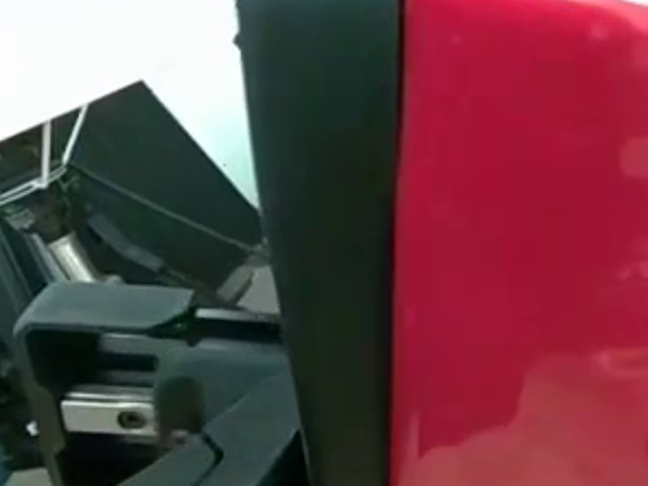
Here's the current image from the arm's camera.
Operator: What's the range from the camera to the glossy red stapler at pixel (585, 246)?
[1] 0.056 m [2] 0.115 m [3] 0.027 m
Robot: 1
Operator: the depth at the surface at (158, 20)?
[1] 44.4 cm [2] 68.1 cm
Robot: 1
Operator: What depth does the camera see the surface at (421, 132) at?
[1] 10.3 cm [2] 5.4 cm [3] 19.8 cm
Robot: 2
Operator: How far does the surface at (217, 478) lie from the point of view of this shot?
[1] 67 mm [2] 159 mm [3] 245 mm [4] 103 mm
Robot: 1
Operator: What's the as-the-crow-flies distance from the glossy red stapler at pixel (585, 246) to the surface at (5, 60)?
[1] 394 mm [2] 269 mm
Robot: 1
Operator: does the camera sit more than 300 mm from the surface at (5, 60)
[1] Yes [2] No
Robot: 1
